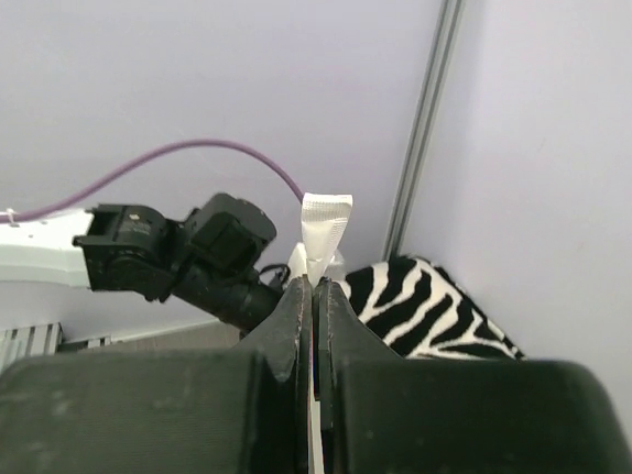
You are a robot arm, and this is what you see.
The nearer to the camera, of point <427, 108> and point <536, 333>, is point <536, 333>.
Of point <573, 70> and point <85, 121>, nearest the camera position is point <573, 70>.
Seen from the camera, point <43, 74> lies at a depth of 0.600m.
Seen from the camera, point <222, 241> lies at a depth of 0.406m.
